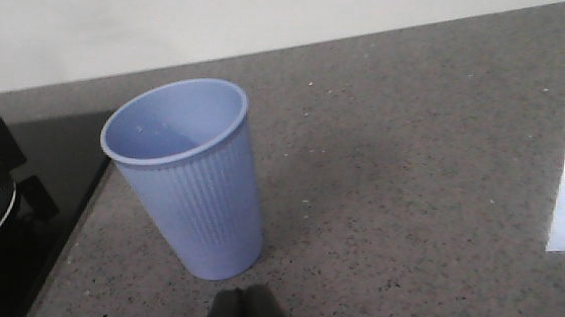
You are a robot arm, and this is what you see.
### Across, is the cup at pixel column 176, row 140 bigger than 5cm? Return a boolean.
True

### Quick question, how long is the cup at pixel column 176, row 140?
11.6cm

### Camera-to-cup at pixel column 176, row 140 range?
30.8cm

